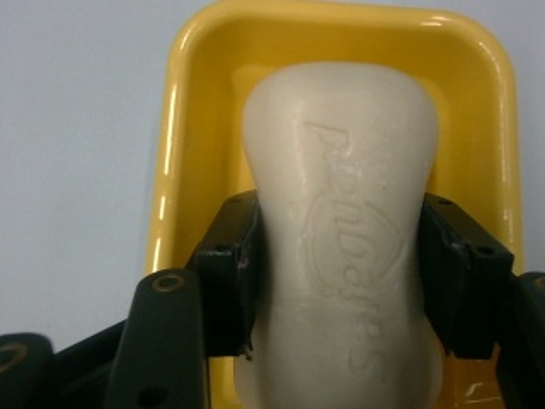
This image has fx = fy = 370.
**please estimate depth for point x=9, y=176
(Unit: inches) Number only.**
5

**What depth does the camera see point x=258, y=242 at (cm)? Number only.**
8

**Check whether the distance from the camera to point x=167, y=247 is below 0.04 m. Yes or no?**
No.

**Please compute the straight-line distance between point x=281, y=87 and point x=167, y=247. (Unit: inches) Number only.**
2

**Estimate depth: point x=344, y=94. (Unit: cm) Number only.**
7

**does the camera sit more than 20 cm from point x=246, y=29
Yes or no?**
No.

